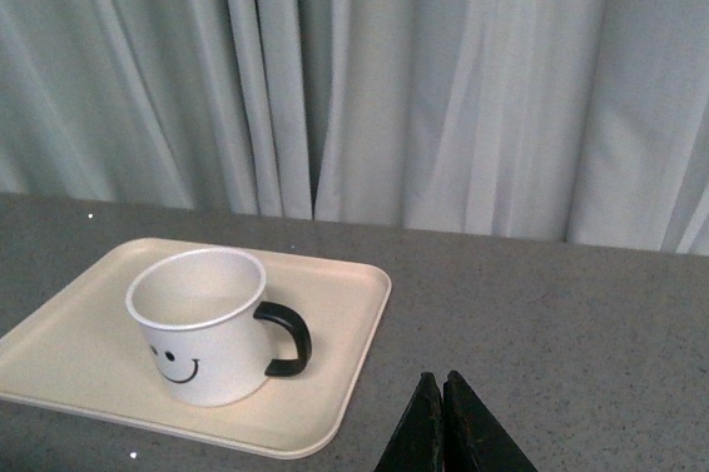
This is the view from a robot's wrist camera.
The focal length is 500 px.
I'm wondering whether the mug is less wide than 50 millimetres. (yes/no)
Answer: no
